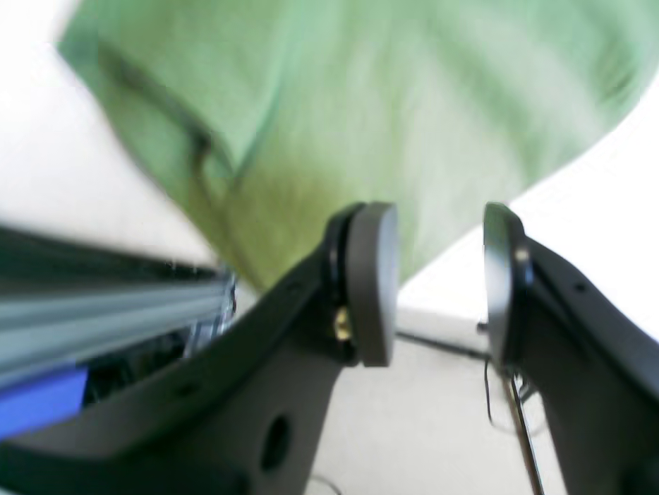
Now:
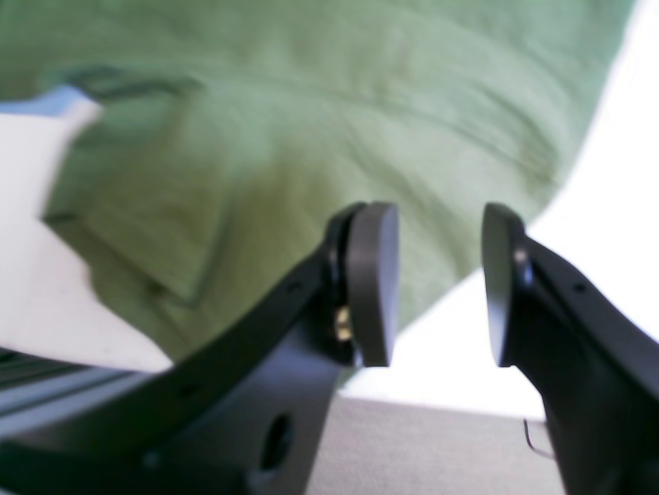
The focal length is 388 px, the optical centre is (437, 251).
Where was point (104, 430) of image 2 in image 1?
on the gripper
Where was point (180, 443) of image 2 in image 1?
on the gripper
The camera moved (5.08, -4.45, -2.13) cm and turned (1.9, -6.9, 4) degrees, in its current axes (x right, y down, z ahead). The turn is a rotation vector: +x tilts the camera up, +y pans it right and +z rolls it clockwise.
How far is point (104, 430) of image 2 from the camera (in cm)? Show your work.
Match in image 1: it moves with the camera, so can't triangulate
Depth ~ 4.8 cm
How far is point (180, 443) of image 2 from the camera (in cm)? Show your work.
Match in image 1: it moves with the camera, so can't triangulate
Depth ~ 4.8 cm
